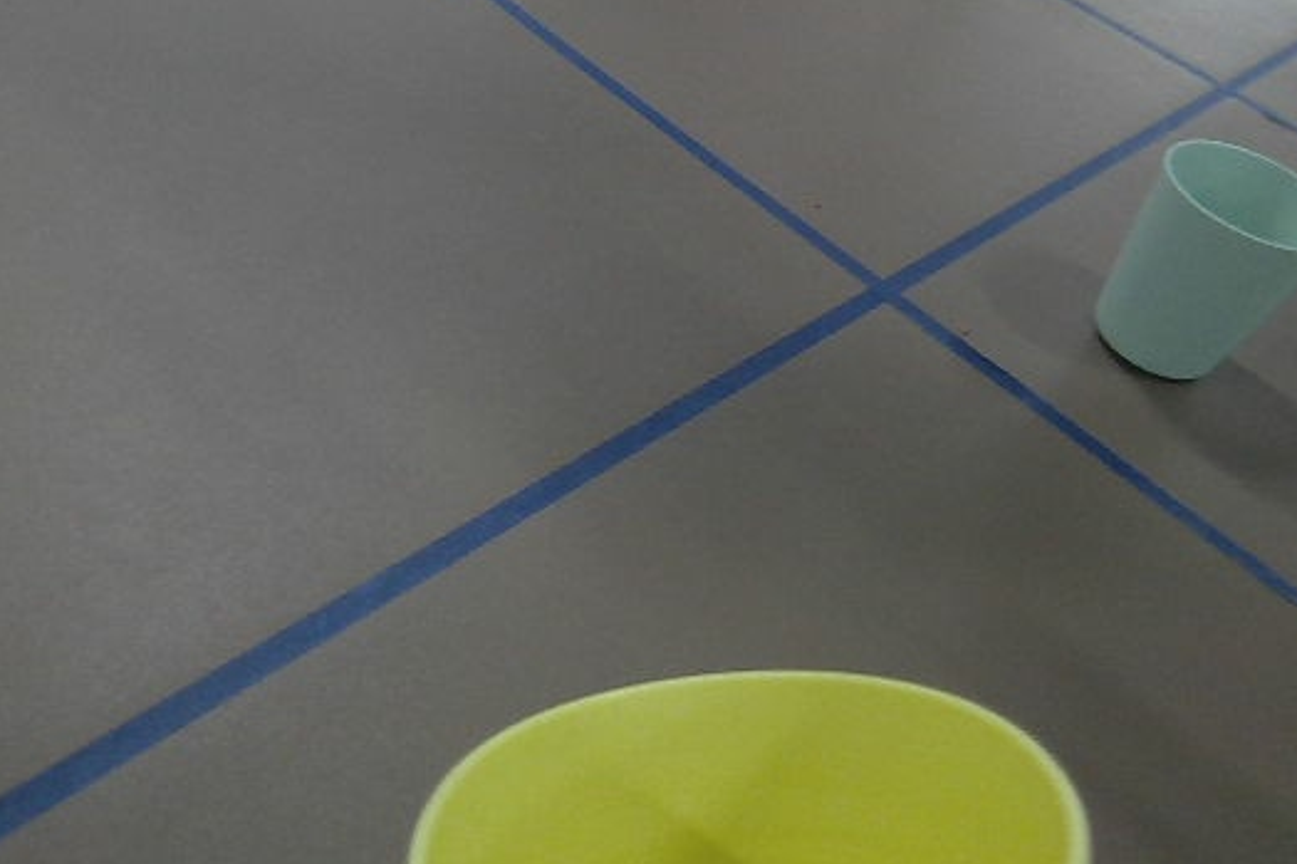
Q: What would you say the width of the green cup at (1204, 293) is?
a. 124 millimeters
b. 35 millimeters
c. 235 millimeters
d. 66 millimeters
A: d.
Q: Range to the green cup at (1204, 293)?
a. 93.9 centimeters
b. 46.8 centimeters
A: b.
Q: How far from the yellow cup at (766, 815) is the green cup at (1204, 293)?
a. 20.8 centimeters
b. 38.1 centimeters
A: b.
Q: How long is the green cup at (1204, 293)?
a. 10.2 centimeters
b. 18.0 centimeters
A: a.
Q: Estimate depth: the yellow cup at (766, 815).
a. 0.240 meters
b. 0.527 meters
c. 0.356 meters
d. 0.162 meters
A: d.
